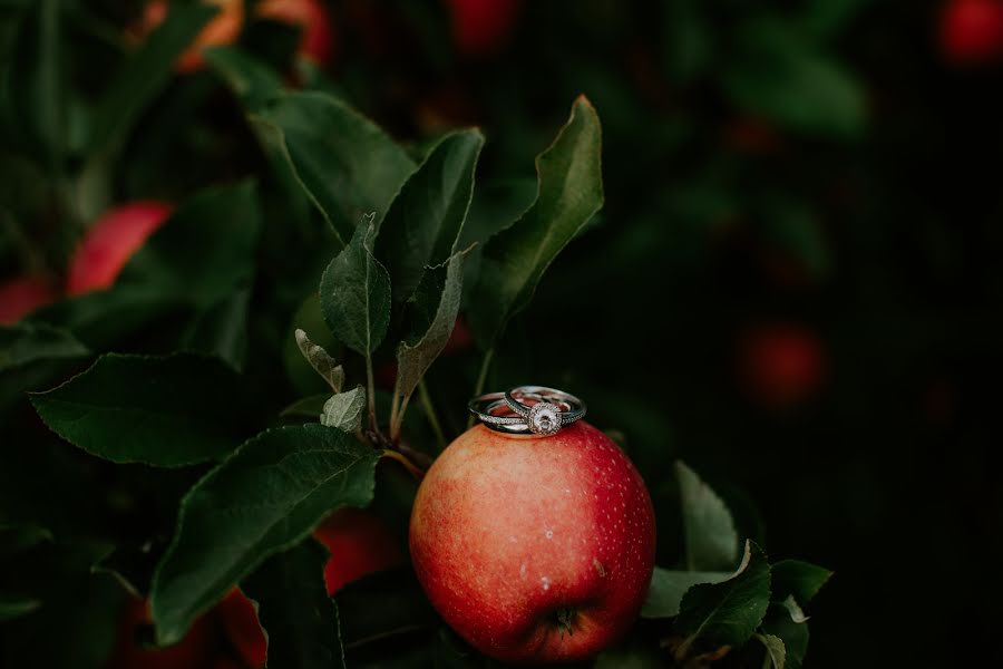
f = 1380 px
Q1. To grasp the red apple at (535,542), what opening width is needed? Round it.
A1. 5 cm, roughly.

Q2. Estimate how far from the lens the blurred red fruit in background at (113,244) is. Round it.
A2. I'd say 45 cm.

